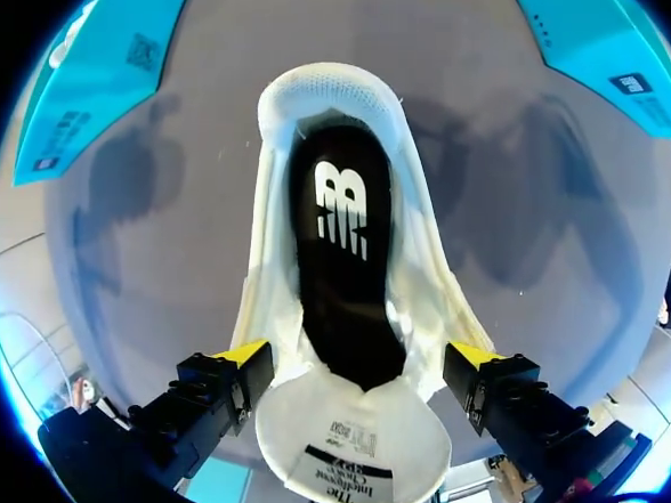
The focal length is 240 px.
The Euclidean distance from point <554, 197> to the black insole at <340, 240> measures 209 mm.
The Euclidean distance from point <218, 159> to point <265, 234> measures 118 mm.
The Euclidean distance from point <496, 290> to point <536, 176> measures 115 mm.
The Euclidean distance from point <258, 82> to point <373, 256> measures 169 mm.
Between point <265, 234> and point <536, 176>, the more distant from the lens is point <536, 176>.
The black insole at <340, 240> has a depth from the camera of 143 mm.
The camera's distance to point <496, 290> comes out to 184 mm.
